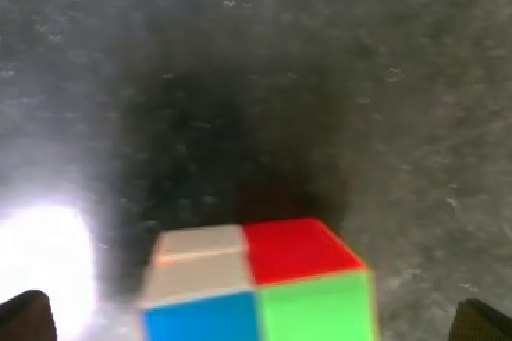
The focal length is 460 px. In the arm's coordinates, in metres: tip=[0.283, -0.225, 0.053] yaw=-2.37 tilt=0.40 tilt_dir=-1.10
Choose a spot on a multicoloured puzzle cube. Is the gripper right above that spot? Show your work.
Multicoloured puzzle cube: pixel (262, 319)
Where the gripper would land: (251, 297)
Error right in the picture: about 0.003 m
Error up in the picture: about -0.004 m
Picture right, in the arm's axes = (cos(yaw), sin(yaw)) = (cos(-2.37), sin(-2.37)) = (-0.717, -0.697)
Picture up, in the arm's axes = (-sin(yaw), cos(yaw)) = (0.697, -0.717)
Move = error right * picture right + error up * picture up = 0.003 * (-0.717, -0.697) + (-0.004) * (0.697, -0.717) = (-0.005, 0.001) m
New position = tip + move = (0.283, -0.225) + (-0.005, 0.001) = (0.278, -0.224) m
Distance to move = sqrt((-0.005)^2 + 0.001^2) = 0.005 m
Lined up (within 0.02 m)? 0.005 < 0.02, so yes
